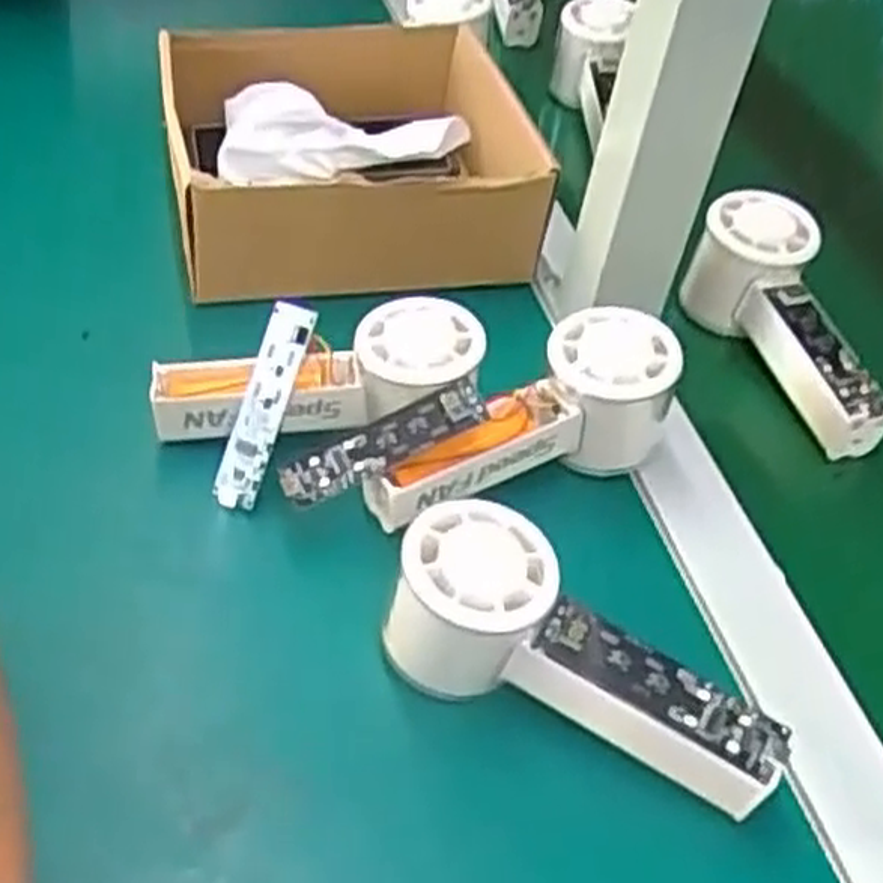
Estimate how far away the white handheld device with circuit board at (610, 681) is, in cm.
40.3
